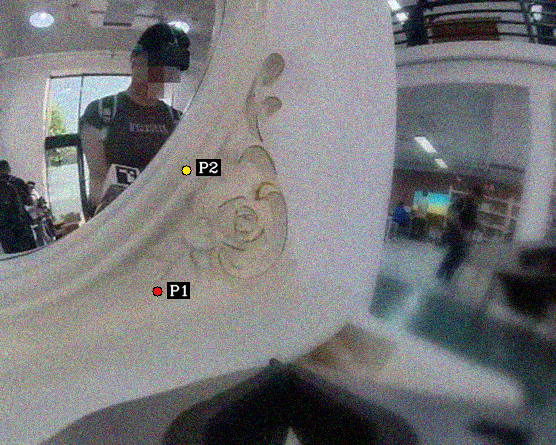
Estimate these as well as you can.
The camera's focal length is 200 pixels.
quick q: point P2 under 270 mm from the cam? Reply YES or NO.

YES

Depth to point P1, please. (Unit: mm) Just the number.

202

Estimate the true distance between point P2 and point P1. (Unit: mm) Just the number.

136

